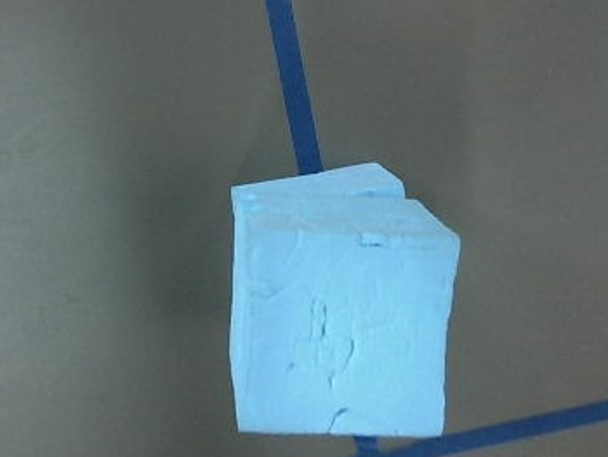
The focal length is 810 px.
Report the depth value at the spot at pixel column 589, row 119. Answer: 33.6 cm
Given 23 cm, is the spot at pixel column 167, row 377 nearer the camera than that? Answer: no
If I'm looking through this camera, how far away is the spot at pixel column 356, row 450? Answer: 36.2 cm
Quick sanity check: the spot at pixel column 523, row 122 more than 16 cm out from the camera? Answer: yes
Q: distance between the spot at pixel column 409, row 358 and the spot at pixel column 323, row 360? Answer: 2.4 cm
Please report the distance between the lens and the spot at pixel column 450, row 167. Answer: 33.6 cm
